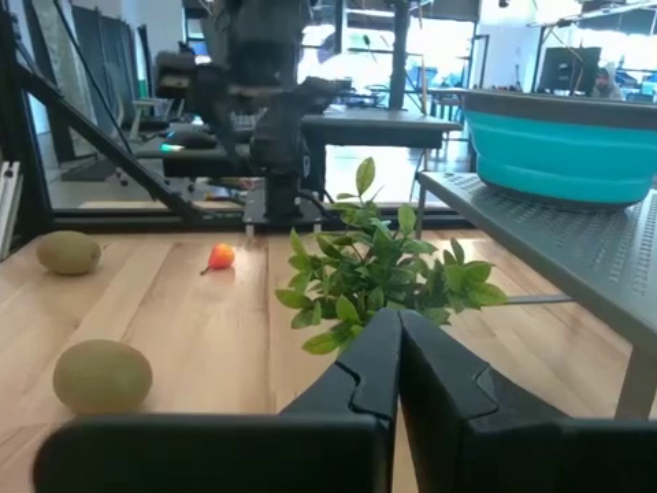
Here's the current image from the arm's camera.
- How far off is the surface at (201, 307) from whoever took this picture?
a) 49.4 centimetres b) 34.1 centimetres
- a
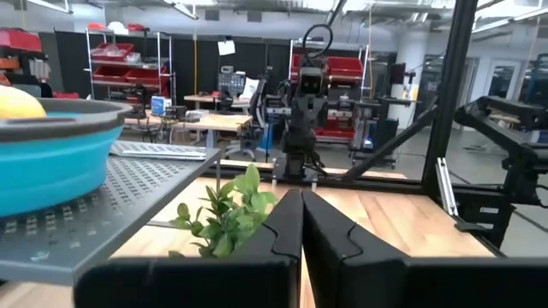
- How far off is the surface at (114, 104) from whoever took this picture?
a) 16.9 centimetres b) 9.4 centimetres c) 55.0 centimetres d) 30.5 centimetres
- d
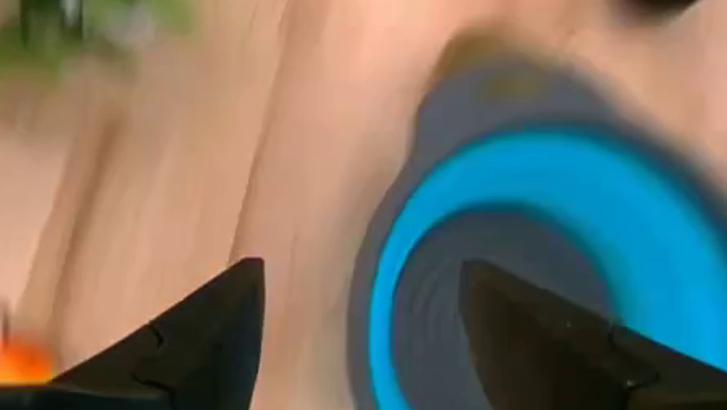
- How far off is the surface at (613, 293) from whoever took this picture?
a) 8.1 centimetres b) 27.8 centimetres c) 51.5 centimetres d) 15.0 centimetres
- b
